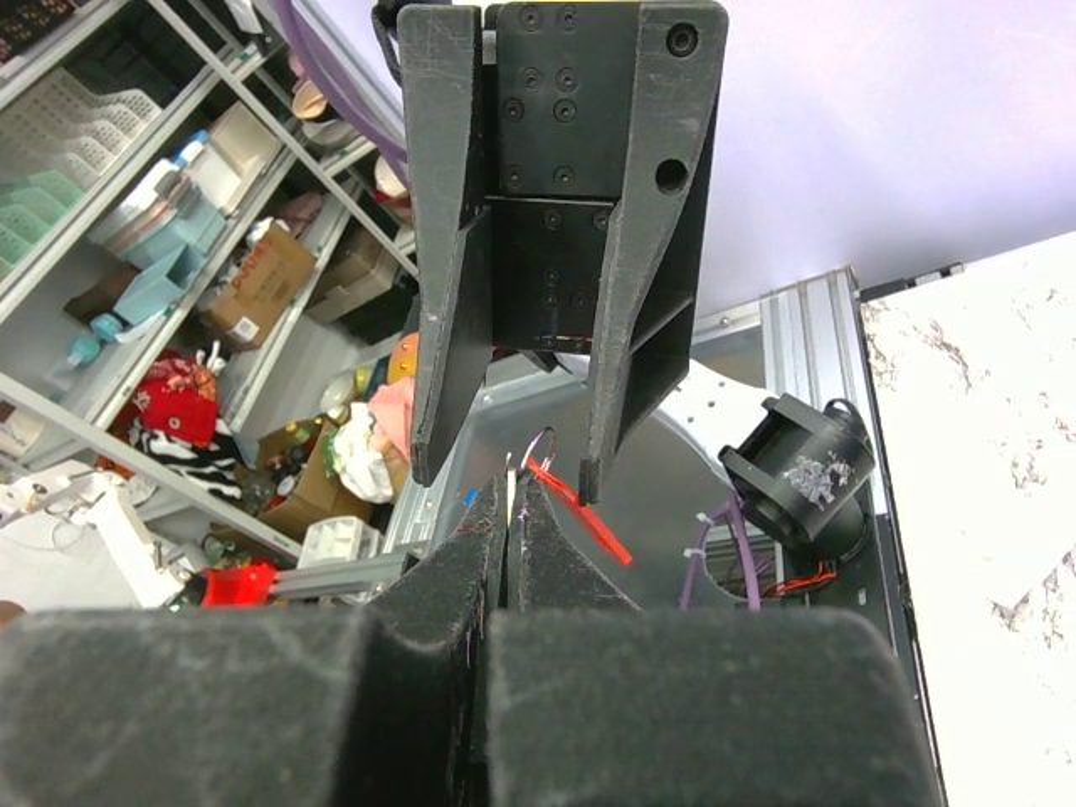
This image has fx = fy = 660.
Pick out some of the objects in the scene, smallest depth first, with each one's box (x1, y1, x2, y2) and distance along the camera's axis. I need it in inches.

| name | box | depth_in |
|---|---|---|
| metal shelving rack | [0, 0, 417, 565] | 62.8 |
| green plastic basket | [0, 224, 32, 267] | 63.1 |
| green plastic basket | [24, 170, 84, 208] | 69.2 |
| light blue plastic bin | [114, 245, 205, 324] | 72.6 |
| light blue plastic bin | [119, 185, 225, 271] | 77.2 |
| white plastic basket | [40, 69, 161, 123] | 77.7 |
| cardboard box | [257, 424, 372, 541] | 78.1 |
| white plastic basket | [8, 96, 148, 140] | 80.5 |
| cardboard box | [203, 225, 316, 351] | 80.9 |
| cardboard box | [311, 229, 383, 304] | 98.5 |
| cardboard box | [306, 252, 398, 324] | 105.5 |

